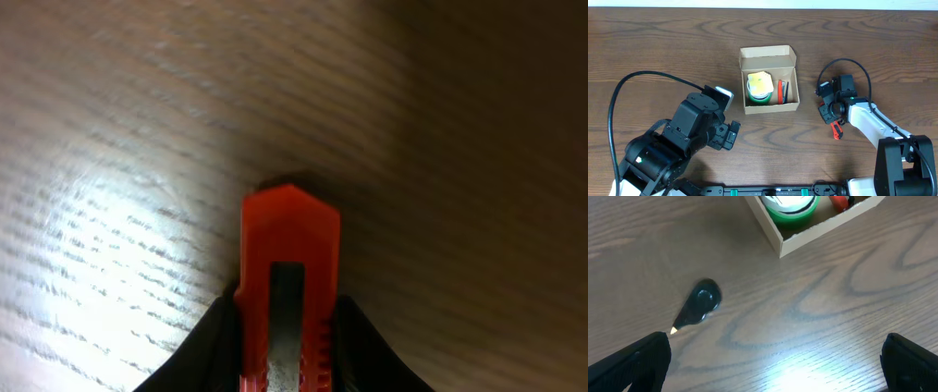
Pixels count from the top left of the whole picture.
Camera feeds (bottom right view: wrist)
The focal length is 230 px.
- How far am I from the black glue bottle at (703,301), measured at the fingertips, in m?
- approx. 0.280 meters
